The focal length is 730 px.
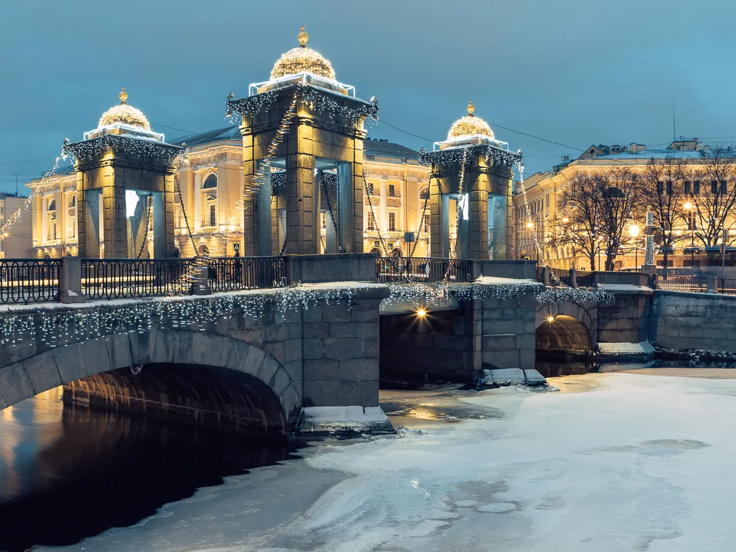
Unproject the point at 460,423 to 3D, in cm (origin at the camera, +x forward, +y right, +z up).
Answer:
(1837, 231, -371)

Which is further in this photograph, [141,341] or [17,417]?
[17,417]

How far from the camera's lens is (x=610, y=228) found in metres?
49.5

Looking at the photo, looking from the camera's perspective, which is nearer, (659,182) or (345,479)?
(345,479)

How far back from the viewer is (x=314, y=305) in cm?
1650

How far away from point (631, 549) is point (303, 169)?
35.2 ft

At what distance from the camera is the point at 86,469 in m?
16.0

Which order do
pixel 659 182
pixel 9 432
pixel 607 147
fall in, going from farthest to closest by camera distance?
pixel 607 147 → pixel 659 182 → pixel 9 432

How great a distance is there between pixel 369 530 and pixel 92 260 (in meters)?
6.40

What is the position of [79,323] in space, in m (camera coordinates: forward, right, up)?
(11.84, -4.71, -0.77)

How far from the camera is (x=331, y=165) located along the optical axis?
1939 centimetres

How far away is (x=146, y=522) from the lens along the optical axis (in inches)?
482

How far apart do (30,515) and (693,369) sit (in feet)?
83.1

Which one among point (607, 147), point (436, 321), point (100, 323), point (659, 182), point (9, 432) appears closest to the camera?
point (100, 323)

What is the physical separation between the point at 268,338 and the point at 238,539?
5.31 m

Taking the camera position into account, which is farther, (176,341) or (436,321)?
(436,321)

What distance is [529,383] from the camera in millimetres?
22998

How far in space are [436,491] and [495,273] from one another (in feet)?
37.6

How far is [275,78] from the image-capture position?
716 inches

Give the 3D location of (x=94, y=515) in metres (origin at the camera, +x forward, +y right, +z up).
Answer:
(12.81, -4.83, -4.24)

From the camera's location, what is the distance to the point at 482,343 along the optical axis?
22926 mm

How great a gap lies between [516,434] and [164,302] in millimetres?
8803

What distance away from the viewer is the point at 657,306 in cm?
3415
